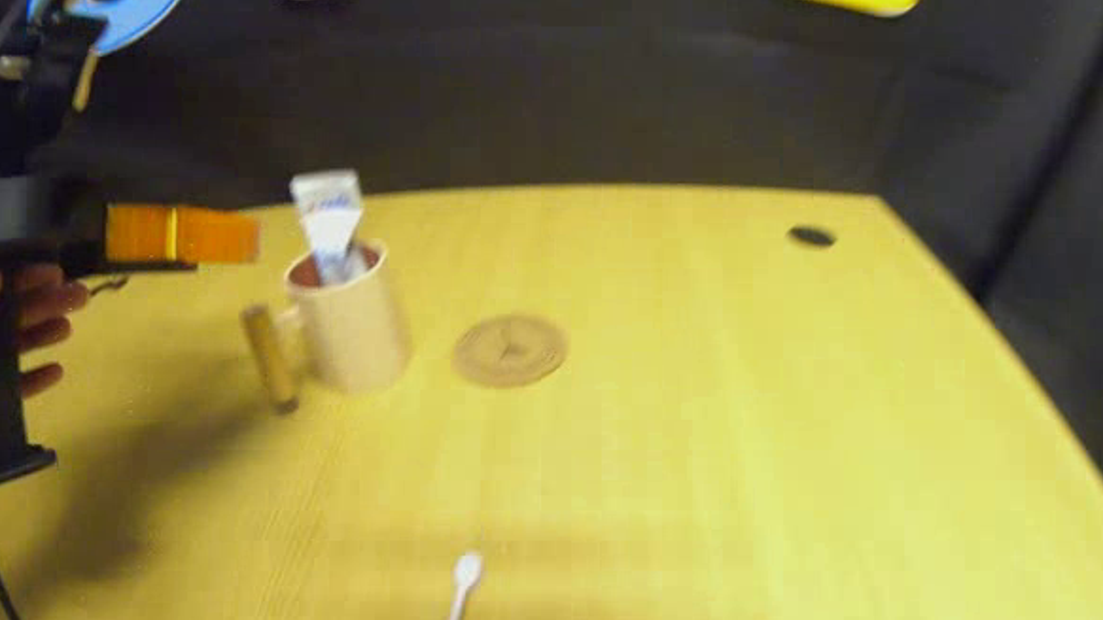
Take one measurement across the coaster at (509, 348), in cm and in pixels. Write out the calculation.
Real size ≈ 9.1 cm
Edges: (455, 350), (568, 350)
Size in the image = 568 - 455 = 113 px
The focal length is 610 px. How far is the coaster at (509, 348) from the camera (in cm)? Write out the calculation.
Distance = focal length × real size / size in the image = 610 × 9.1 / 113 = 49.1 cm
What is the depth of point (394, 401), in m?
0.421
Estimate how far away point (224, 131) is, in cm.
54.1
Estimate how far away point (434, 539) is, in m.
0.332
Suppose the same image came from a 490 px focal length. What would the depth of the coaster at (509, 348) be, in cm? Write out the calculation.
Distance = focal length × real size / size in the image = 490 × 9.1 / 113 = 39.5 cm
